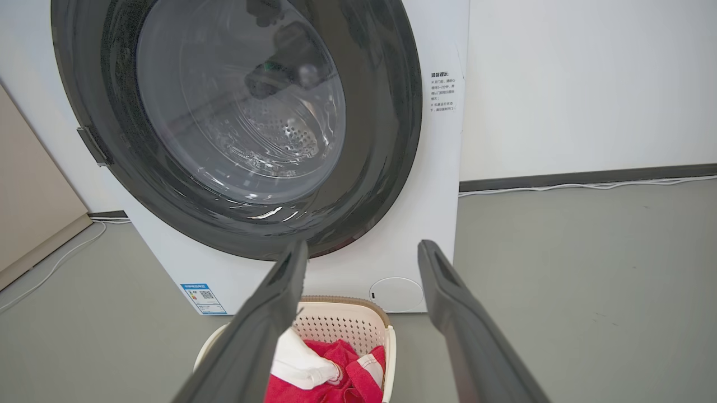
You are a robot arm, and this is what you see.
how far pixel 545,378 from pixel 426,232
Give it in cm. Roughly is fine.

34

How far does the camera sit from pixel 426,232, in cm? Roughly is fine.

48

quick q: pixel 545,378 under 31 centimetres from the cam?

Nope

